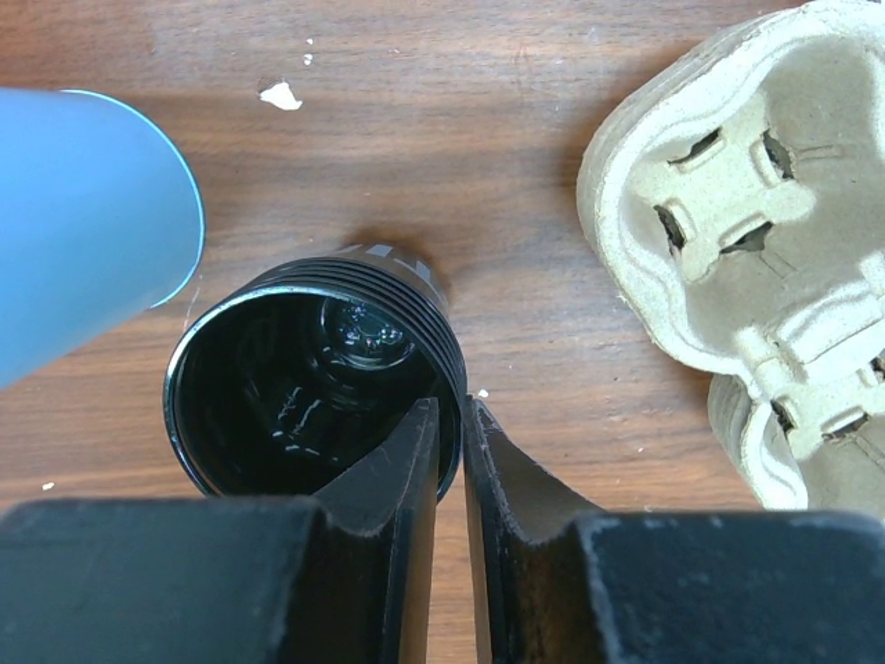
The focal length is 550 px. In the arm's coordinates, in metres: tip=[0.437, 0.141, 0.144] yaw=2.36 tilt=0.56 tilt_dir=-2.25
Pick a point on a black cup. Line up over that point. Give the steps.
Black cup: pixel (299, 372)
Where the gripper would land: (449, 401)
Gap right in the image ≈ -0.062 m
Gap up in the image ≈ -0.015 m (measured in the arm's xy plane; from this camera angle, the point appears above the landing spot)
Image right, in the arm's axes = (cos(yaw), sin(yaw)) = (cos(2.36), sin(2.36)) = (-0.710, 0.704)
Image up, in the arm's axes = (-sin(yaw), cos(yaw)) = (-0.704, -0.710)
Move = gap right × image right + gap up × image up = -0.062 × (-0.710, 0.704) + (-0.015) × (-0.704, -0.710) = (0.055, -0.033) m
New position = tip + move = (0.437, 0.141) + (0.055, -0.033) = (0.492, 0.108) m
Distance to move = √(0.055² + (-0.033)²) = 0.064 m
Lined up to begin with (within 0.02 m)? 0.064 ≥ 0.02, so no
